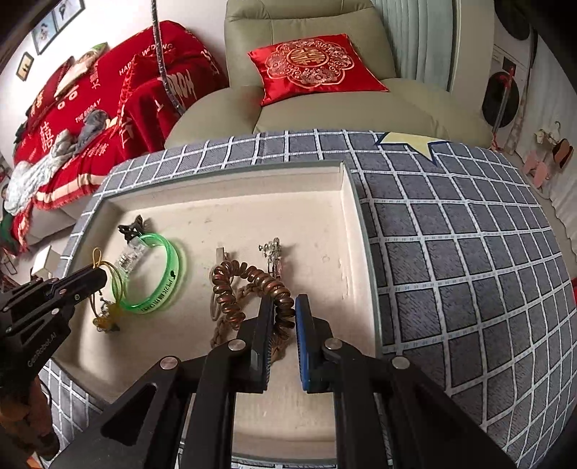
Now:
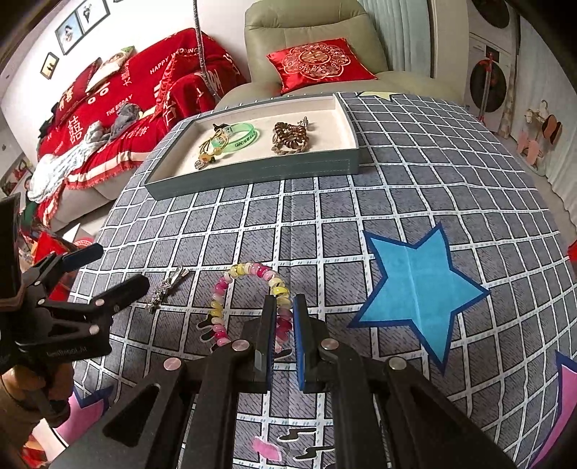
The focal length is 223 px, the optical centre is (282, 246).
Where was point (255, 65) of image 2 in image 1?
[234, 65]
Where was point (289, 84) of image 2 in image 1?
[272, 93]
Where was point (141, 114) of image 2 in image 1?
[109, 122]
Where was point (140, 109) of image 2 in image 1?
[108, 116]
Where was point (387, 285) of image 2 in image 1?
out of view
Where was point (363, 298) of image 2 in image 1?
out of view
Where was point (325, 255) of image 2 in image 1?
out of view
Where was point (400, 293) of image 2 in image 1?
out of view
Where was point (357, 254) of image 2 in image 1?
out of view
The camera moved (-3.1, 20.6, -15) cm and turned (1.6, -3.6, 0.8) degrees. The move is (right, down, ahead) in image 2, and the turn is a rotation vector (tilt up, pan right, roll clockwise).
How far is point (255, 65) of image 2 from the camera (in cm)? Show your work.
In image 1: (234, 65)
Lens distortion: too large to triangulate
Depth ≈ 91.1 cm
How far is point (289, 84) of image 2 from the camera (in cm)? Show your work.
In image 1: (272, 93)
Lens distortion: too large to triangulate
Depth ≈ 74.5 cm
